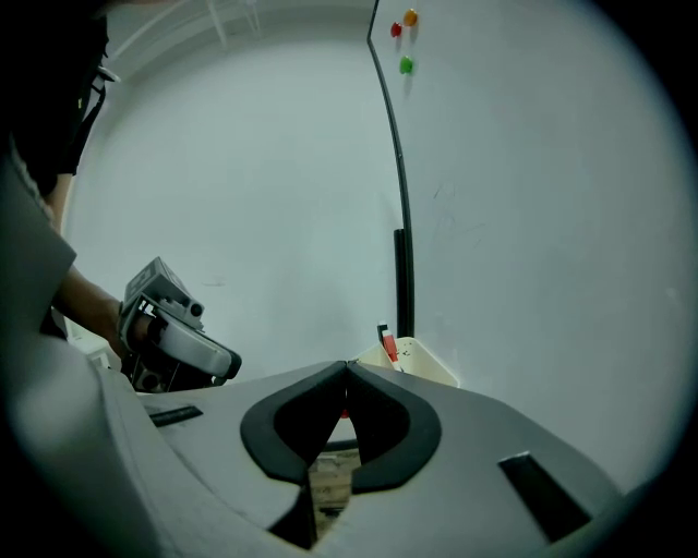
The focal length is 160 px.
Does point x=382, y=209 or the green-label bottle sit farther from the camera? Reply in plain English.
I don't see the green-label bottle anywhere in the frame.

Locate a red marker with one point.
x=389, y=348

